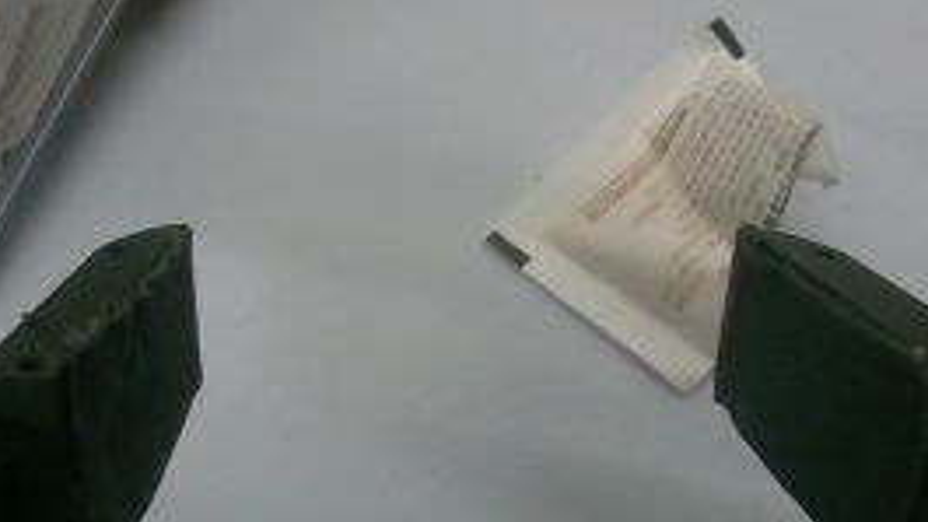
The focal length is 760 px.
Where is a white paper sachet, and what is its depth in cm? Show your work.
Location: (684, 169)
Edges: (586, 315), (794, 106)
Apparent span = sqrt((794 - 586)**2 + (315 - 106)**2) = 295 px
Real span ~ 5.3 cm
Depth = focal length * real span / apparent span = 760 * 5.3 / 295 = 13.7 cm
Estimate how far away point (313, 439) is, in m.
0.138
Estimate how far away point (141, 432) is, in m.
0.078
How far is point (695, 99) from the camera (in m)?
0.154
